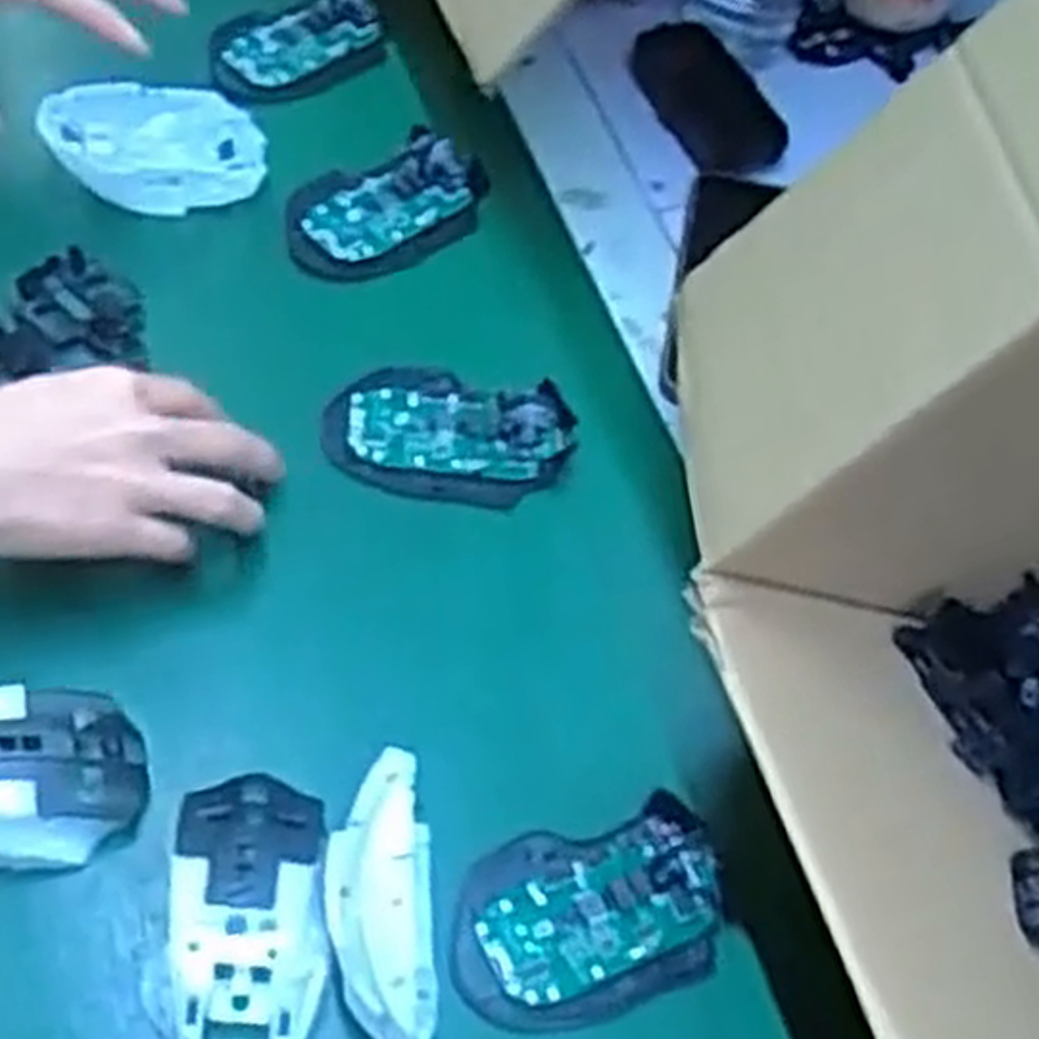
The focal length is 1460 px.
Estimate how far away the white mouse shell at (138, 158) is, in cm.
76.2
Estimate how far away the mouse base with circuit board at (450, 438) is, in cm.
68.6
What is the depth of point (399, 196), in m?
0.758
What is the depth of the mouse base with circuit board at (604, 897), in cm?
56.3
